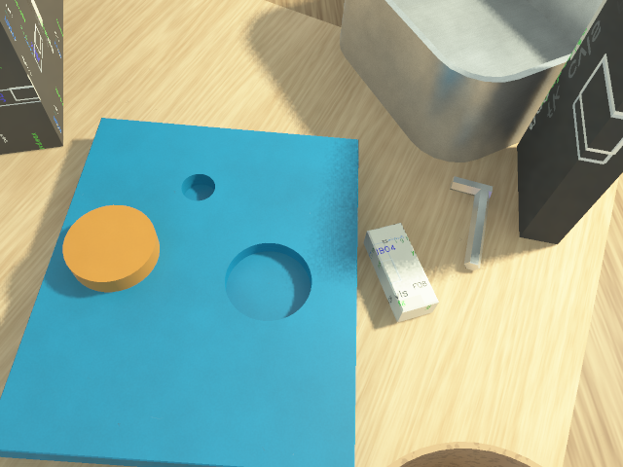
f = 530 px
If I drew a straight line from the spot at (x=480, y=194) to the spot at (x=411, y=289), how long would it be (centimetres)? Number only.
8.5
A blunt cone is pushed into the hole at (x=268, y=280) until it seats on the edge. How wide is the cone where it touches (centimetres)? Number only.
4.4
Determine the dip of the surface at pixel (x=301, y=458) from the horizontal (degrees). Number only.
0
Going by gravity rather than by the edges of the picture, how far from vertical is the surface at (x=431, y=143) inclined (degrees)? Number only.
0
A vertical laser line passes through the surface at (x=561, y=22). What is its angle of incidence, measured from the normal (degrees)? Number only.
89
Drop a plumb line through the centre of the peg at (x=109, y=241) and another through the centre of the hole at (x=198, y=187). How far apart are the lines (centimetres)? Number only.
5.7
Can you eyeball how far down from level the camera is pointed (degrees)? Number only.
58
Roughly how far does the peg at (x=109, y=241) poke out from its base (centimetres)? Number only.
1.1
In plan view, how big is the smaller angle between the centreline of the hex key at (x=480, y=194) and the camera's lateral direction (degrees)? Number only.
74
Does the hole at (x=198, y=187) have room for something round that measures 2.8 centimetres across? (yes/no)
no
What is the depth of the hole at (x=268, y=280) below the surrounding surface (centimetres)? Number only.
0.9
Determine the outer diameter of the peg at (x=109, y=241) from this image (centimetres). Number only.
4.4
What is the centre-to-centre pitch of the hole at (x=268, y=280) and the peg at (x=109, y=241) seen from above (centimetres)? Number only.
8.0
